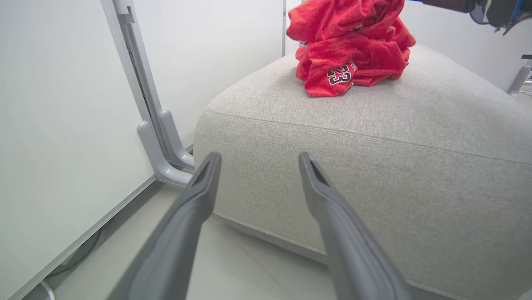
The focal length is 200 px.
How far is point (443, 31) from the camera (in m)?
0.930
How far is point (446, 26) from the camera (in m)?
0.917
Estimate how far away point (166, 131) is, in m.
0.613
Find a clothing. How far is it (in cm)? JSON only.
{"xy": [349, 46], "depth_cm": 29.7}
